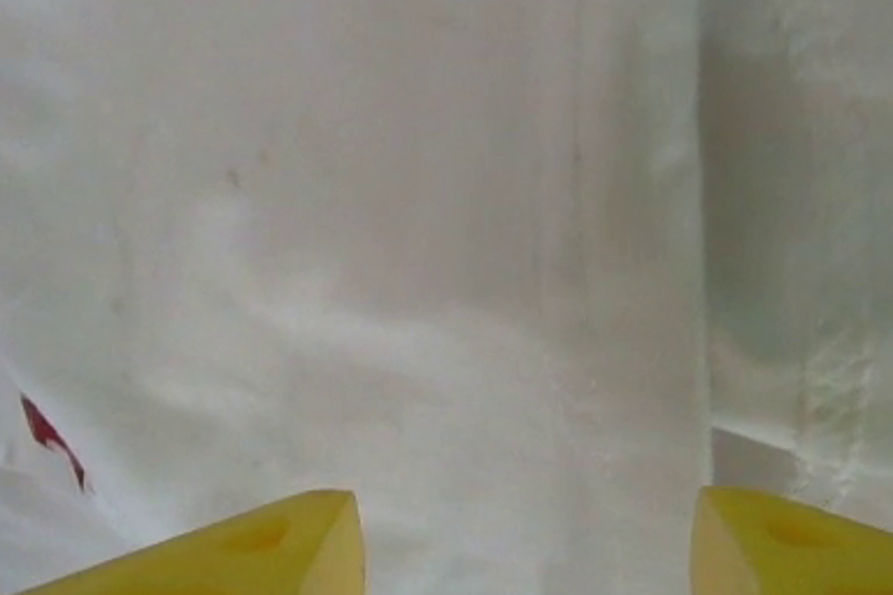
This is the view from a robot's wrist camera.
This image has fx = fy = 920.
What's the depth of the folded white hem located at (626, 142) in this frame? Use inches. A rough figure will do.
4 inches
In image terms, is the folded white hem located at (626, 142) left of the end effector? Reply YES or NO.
NO
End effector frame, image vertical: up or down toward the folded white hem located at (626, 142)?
up
